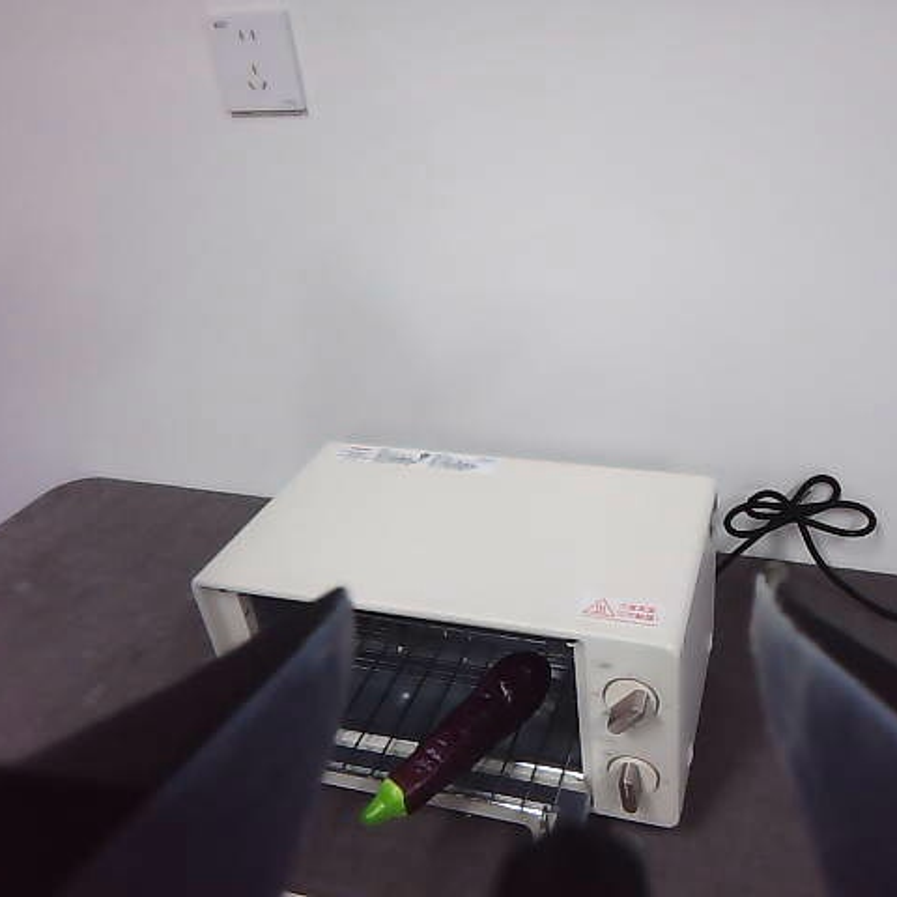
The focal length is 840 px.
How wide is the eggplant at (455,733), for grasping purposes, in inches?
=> ~1.5 in
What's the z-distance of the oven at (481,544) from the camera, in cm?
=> ~63.3 cm
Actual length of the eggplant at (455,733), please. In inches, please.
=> ~6.1 in
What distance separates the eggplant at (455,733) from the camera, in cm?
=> ~59.0 cm
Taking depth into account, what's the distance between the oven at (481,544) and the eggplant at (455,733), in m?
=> ~0.135 m
